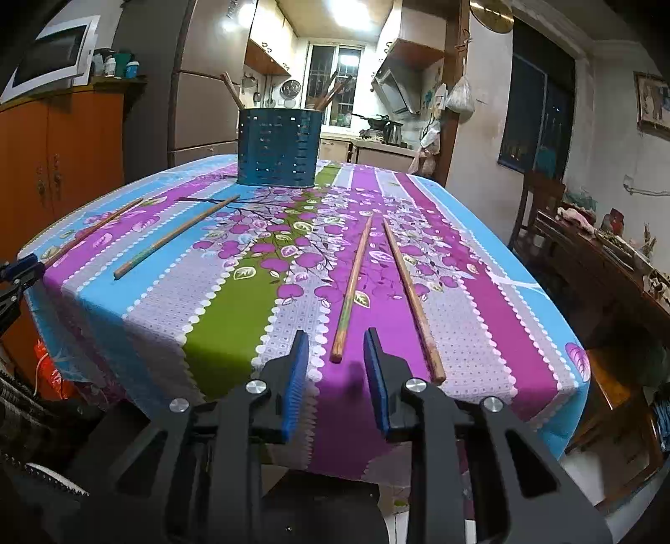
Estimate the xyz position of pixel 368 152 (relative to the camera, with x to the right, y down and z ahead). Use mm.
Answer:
(228, -885, 1672)

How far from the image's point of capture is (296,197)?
0.381 m

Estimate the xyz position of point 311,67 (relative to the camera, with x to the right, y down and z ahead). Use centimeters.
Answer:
(-36.1, -298.7, 274.6)

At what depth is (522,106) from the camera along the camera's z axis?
116.4 centimetres

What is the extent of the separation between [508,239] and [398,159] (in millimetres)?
1063

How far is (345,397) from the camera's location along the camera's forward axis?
124 millimetres

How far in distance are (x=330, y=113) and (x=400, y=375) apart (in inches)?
152.61

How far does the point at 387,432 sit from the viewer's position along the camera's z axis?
0.065 metres

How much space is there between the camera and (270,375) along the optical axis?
0.087 metres

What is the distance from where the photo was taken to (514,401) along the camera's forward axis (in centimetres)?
12.1

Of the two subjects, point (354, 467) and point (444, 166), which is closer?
point (354, 467)

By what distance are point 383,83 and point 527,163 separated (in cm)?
176.9

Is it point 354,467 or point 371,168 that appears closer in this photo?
point 354,467

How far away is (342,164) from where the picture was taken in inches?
29.70

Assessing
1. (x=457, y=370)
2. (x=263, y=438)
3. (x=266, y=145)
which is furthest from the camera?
(x=266, y=145)

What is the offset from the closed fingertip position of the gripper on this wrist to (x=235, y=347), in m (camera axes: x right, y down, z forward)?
(-0.058, 0.003, 0.004)

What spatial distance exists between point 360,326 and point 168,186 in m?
0.475

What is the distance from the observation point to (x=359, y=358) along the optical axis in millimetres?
140

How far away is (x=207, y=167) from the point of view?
1.917 ft

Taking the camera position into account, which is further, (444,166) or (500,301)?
(444,166)

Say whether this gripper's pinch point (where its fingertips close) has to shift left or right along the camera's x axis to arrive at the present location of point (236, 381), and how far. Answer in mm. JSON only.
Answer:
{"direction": "left", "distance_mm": 57}

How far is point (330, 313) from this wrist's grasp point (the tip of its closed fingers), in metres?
0.042

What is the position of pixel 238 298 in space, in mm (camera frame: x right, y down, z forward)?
(-68, 15, 169)

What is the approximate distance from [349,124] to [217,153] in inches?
106.91

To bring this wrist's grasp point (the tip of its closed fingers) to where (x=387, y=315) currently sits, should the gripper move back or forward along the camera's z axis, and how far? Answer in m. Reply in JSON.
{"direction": "forward", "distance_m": 0.045}

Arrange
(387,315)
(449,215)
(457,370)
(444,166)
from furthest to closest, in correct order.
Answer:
1. (444,166)
2. (449,215)
3. (387,315)
4. (457,370)

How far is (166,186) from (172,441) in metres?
0.518
